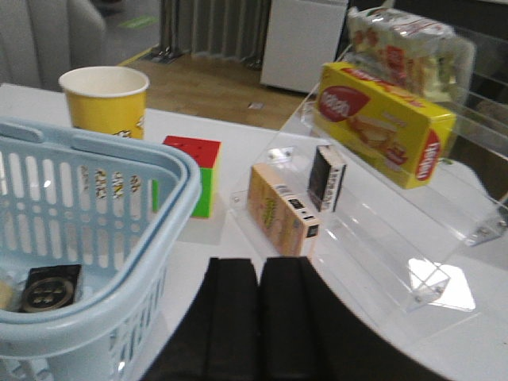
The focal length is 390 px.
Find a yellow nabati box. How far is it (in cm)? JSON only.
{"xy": [399, 131], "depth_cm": 44.0}
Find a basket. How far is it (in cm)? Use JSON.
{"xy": [103, 202], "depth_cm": 42.7}
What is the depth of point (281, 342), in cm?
7.9
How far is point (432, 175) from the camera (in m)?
0.45
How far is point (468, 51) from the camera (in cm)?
41.9
